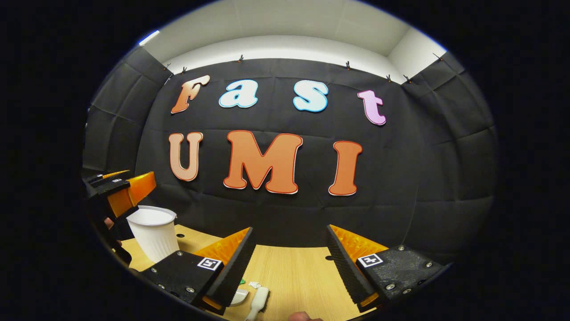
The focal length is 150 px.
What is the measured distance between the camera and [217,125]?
724 millimetres

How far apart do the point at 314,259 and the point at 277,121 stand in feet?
2.90

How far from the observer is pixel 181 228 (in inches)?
28.33

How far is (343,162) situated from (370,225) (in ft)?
1.61

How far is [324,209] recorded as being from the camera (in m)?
0.71

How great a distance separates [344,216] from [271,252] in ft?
1.59

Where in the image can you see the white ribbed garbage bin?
(153,232)

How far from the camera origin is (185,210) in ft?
2.41

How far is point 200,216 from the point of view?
2.398 feet

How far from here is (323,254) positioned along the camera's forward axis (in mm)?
664

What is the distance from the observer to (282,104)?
725 millimetres

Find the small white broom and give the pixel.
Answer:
(255, 303)

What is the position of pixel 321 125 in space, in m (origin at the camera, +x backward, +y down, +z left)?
(-0.715, -0.231, -0.188)

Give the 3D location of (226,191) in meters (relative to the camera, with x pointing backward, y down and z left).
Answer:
(-0.721, 0.170, 0.323)

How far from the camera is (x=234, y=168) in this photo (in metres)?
0.70

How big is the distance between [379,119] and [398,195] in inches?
22.25

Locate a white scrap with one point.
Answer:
(254,284)
